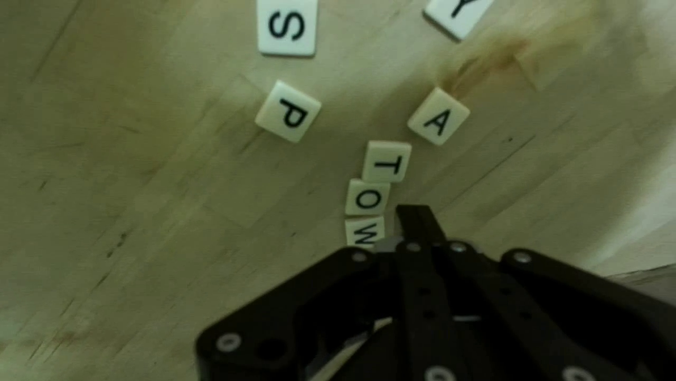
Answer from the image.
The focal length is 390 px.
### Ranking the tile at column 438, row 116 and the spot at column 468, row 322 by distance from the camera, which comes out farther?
The tile at column 438, row 116 lies farther out.

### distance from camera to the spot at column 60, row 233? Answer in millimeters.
Approximately 163 mm.

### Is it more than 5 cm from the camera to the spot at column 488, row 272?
Yes

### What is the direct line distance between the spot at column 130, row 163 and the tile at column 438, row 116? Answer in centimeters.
Roughly 12.1 cm in a straight line.

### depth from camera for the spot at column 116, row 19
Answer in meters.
It's 0.118 m away.

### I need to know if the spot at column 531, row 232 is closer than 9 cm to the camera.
No

